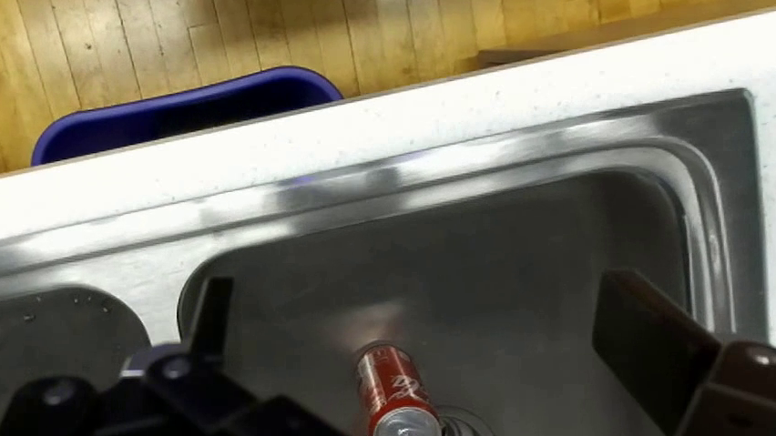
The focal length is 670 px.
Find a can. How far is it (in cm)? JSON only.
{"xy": [393, 396], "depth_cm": 55.8}
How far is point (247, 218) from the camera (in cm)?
42.4
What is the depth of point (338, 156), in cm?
41.6
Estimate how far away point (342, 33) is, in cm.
125.1
